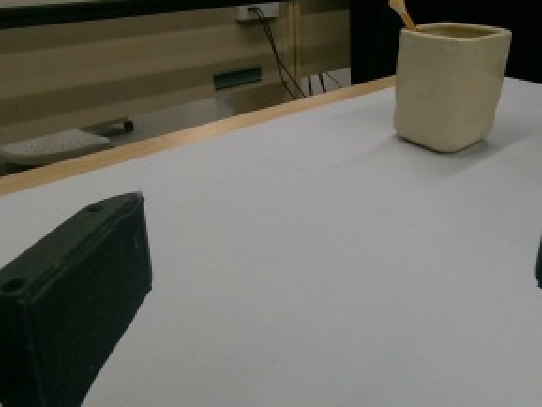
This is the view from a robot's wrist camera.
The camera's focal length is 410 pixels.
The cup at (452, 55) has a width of 96 mm.
